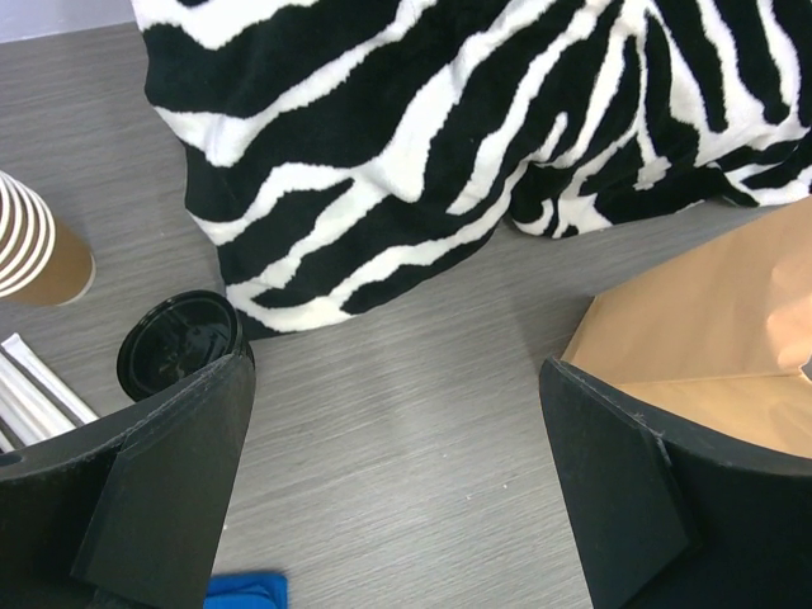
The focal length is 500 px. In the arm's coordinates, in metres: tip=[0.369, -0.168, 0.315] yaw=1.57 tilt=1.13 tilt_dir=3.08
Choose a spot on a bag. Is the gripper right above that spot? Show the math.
Bag: pixel (703, 336)
Going straight down, the gripper lands at: (360, 413)
Gap right in the image: about 0.174 m
Gap up in the image: about 0.030 m
Image right, in the arm's axes = (cos(yaw), sin(yaw)) = (cos(1.57), sin(1.57)) = (0.001, 1.000)
Image up, in the arm's axes = (-sin(yaw), cos(yaw)) = (-1.000, 0.001)
Move = gap right * image right + gap up * image up = 0.174 * (0.001, 1.000) + 0.030 * (-1.000, 0.001) = (-0.030, 0.174) m
Goal = tip + move = (0.369, -0.168) + (-0.030, 0.174) = (0.339, 0.006) m
Distance to move = sqrt((-0.030)^2 + 0.174^2) = 0.177 m
Lined up (within 0.02 m)? 0.177 >= 0.02, so no
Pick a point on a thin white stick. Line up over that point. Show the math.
Thin white stick: pixel (15, 345)
Going straight down, the gripper lands at: (360, 413)
Gap right in the image: about -0.289 m
Gap up in the image: about 0.055 m
Image right, in the arm's axes = (cos(yaw), sin(yaw)) = (cos(1.57), sin(1.57)) = (0.001, 1.000)
Image up, in the arm's axes = (-sin(yaw), cos(yaw)) = (-1.000, 0.001)
Move = gap right * image right + gap up * image up = -0.289 * (0.001, 1.000) + 0.055 * (-1.000, 0.001) = (-0.055, -0.289) m
Goal = tip + move = (0.369, -0.168) + (-0.055, -0.289) = (0.314, -0.457) m
Distance to move = sqrt((-0.055)^2 + (-0.289)^2) = 0.294 m
Lined up before the move (within 0.02 m)? 0.294 >= 0.02, so no
